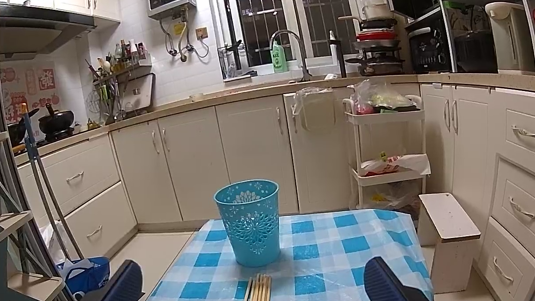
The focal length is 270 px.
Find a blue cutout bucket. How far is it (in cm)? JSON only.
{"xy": [247, 206], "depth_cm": 51.4}
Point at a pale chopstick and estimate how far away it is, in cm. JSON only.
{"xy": [247, 292], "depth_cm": 49.4}
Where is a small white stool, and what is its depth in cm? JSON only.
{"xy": [447, 228], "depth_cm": 79.0}
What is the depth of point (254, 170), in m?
1.54
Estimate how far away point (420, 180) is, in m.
1.22
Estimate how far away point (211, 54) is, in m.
1.87
